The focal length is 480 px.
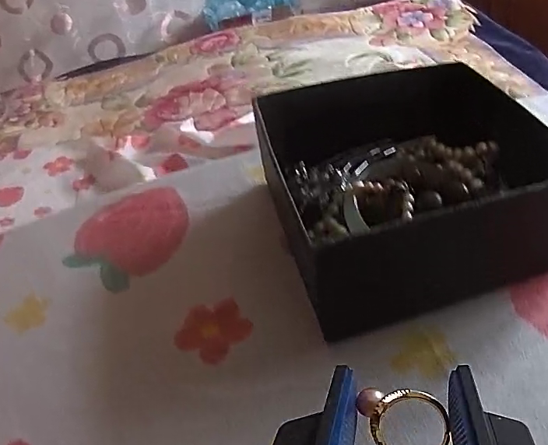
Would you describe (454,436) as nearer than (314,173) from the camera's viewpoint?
Yes

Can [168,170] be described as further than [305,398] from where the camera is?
Yes

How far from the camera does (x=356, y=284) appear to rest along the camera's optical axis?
175mm

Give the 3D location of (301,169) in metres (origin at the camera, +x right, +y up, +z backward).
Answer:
(0.015, 0.029, -0.262)

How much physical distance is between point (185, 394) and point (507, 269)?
151mm

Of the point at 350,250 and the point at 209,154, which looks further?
the point at 209,154

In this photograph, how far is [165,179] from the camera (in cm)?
31.6

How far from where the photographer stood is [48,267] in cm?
27.1

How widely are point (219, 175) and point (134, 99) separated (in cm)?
93.2

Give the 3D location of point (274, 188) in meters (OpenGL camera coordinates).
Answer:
(0.000, 0.017, -0.242)

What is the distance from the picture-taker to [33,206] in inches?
31.67

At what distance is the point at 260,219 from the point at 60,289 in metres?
0.123

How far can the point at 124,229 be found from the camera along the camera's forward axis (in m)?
0.283

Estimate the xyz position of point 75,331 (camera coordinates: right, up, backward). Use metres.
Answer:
(-0.105, -0.052, -0.228)

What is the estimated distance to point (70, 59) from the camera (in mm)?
1868

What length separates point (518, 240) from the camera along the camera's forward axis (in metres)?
0.182

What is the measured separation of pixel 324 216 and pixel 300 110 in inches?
2.66

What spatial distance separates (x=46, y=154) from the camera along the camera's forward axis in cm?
96.4

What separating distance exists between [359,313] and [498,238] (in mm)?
65

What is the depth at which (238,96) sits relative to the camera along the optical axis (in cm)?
104.6

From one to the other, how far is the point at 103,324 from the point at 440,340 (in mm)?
162

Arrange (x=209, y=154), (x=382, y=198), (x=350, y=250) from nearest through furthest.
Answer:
(x=350, y=250) → (x=382, y=198) → (x=209, y=154)

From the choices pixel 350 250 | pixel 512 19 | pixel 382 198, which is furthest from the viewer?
pixel 512 19
